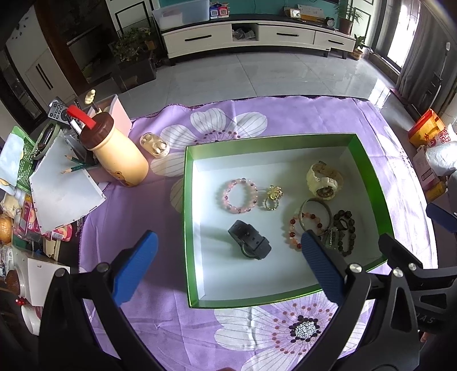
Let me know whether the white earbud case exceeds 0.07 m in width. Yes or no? No
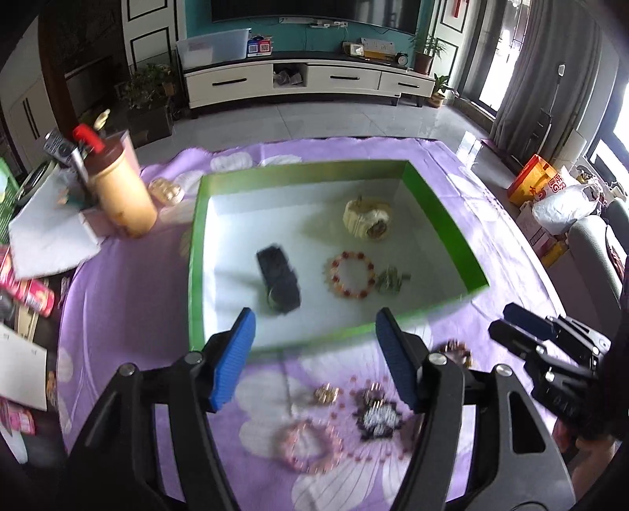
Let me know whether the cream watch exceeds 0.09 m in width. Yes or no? No
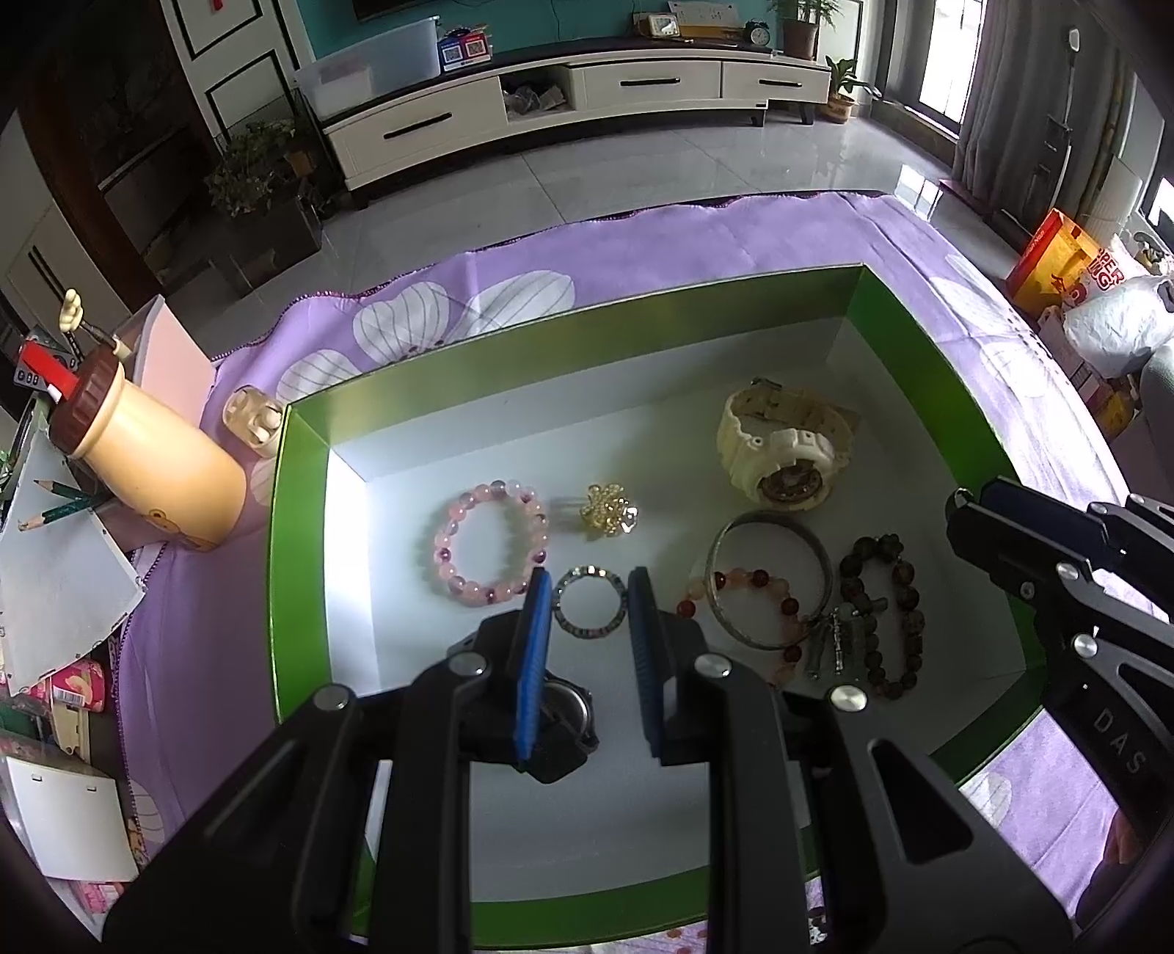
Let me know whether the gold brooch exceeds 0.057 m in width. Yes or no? No
